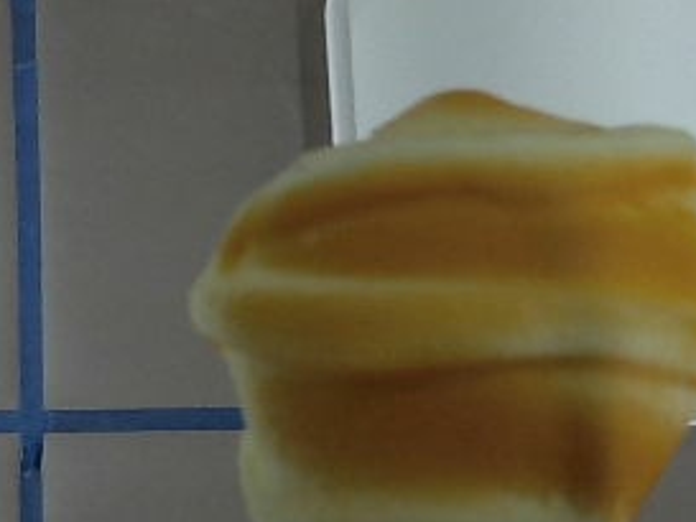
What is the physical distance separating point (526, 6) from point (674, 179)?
359mm

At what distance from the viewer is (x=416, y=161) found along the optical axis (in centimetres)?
14.5

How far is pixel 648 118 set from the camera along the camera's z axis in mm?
503

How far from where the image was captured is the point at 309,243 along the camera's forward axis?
145mm

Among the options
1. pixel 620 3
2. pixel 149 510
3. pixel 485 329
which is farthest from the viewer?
pixel 149 510

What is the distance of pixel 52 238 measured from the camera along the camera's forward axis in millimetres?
503

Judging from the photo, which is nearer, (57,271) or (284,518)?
(284,518)

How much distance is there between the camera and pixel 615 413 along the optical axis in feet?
0.460

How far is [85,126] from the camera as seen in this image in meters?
0.495

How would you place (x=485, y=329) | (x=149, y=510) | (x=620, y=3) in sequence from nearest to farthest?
(x=485, y=329), (x=620, y=3), (x=149, y=510)

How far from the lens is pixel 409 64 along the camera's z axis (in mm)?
494

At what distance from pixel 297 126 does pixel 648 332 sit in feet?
1.208

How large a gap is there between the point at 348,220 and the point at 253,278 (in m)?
0.014

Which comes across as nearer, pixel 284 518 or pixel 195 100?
pixel 284 518

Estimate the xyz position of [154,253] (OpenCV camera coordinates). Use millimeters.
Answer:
(-83, -4, 507)

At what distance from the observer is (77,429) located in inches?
20.45

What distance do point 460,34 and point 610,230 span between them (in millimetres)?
362

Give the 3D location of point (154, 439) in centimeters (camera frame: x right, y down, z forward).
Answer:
(-8.4, 7.7, 52.2)

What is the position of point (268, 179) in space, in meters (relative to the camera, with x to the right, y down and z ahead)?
(-0.034, -0.035, 0.503)

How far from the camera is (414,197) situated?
0.471 ft

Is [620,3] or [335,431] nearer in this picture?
[335,431]

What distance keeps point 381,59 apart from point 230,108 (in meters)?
0.067
